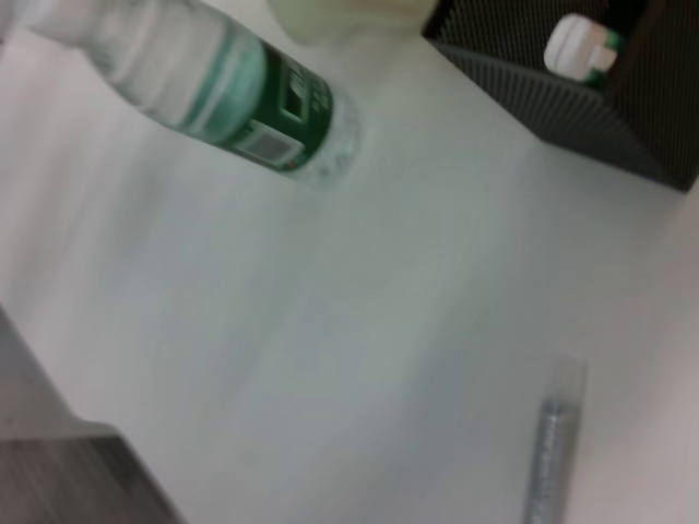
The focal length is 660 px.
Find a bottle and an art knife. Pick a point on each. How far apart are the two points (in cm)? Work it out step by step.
Bottle: pixel (224, 82), depth ≈ 30.4 cm
Art knife: pixel (548, 448), depth ≈ 27.8 cm
Difference in the image plane ≈ 21.3 cm
Depth difference = 30.4 − 27.8 = 2.6 cm
Total distance = √(difference in the image plane² + depth difference²) = √(21.3² + 2.6²) = 21.5 cm
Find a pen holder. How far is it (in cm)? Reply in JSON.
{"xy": [623, 110], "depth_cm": 20.3}
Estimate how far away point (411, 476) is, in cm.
31.8
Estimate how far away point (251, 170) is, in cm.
43.3
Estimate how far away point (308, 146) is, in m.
0.35
